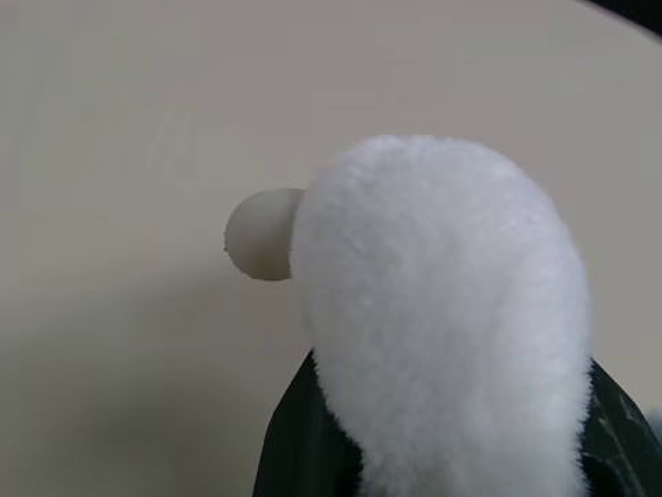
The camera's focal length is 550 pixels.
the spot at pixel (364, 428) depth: 61 mm
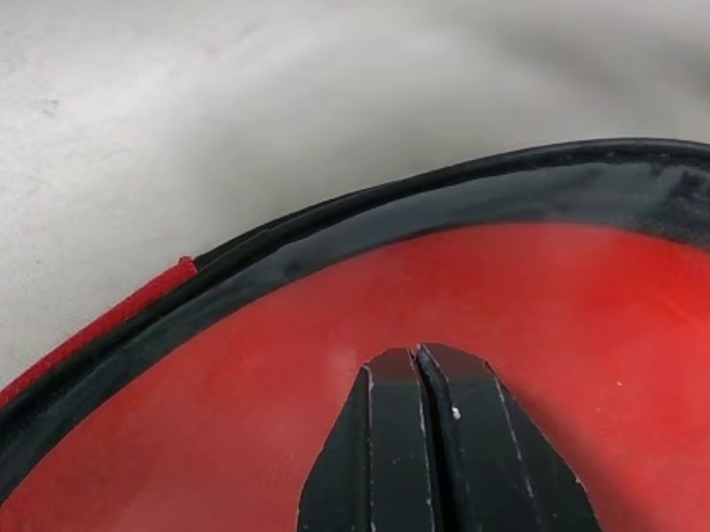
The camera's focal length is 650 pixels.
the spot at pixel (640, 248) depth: 120 mm
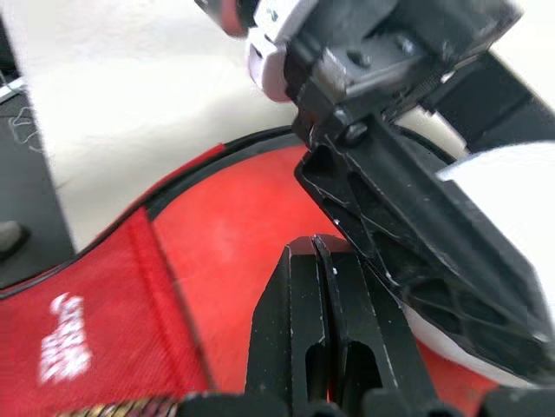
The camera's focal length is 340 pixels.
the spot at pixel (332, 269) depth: 75 mm
